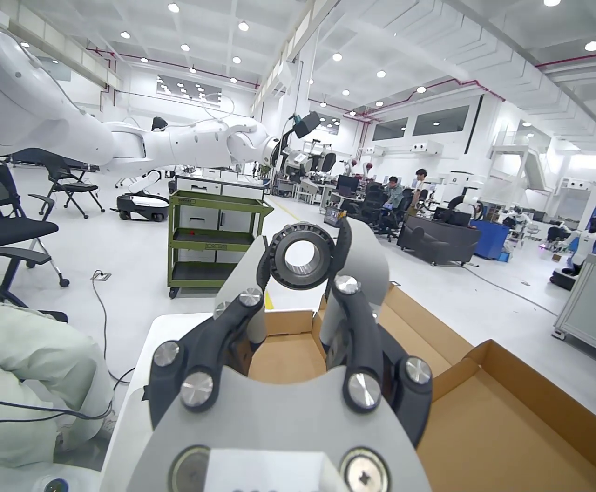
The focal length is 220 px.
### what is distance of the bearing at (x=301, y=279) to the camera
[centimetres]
12.3 cm

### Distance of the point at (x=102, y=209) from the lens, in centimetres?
298.8 cm

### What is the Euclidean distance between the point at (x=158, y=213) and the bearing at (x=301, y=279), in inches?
131.3 in

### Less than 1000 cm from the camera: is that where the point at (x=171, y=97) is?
Yes

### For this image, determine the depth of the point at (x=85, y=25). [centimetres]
396.3 cm

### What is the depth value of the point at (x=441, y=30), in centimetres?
248.8 cm

